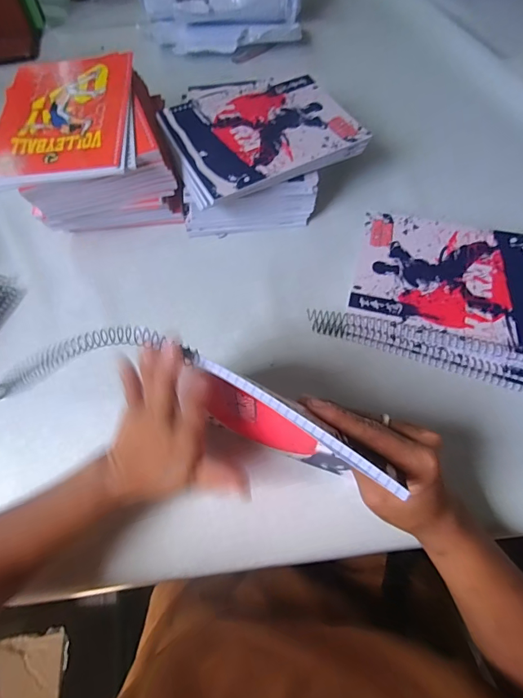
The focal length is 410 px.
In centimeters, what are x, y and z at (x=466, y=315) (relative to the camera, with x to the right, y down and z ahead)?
(19.8, -3.3, 41.5)

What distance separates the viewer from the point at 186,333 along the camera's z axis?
17.29 inches

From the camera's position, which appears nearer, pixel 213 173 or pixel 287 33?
pixel 213 173

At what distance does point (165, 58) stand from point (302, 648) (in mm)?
784

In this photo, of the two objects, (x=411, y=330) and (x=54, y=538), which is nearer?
(x=54, y=538)

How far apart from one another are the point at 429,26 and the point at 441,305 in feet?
1.612

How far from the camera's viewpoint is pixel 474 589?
0.299 meters

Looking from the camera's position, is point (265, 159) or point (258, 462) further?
point (265, 159)

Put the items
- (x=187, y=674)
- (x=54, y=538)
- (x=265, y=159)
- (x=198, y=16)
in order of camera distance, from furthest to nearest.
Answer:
(x=198, y=16) → (x=265, y=159) → (x=54, y=538) → (x=187, y=674)

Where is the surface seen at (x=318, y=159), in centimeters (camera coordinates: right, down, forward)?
(6.1, -20.6, 44.6)

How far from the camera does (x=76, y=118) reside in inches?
17.01

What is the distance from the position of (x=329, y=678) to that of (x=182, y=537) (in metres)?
0.146

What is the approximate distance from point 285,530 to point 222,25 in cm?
72.9

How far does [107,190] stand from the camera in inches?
16.70

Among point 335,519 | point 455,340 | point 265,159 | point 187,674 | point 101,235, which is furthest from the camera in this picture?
point 101,235

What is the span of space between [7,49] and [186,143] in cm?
54.3

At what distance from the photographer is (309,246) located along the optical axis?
1.574 ft

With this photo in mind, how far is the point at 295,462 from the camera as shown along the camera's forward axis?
0.375 meters

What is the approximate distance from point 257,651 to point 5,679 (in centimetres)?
37.9

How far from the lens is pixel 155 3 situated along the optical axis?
666mm

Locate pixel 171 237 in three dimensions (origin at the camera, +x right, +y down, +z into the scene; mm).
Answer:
(-111, -138, 498)

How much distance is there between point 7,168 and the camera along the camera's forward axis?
398mm

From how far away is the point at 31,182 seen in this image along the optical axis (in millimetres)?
394
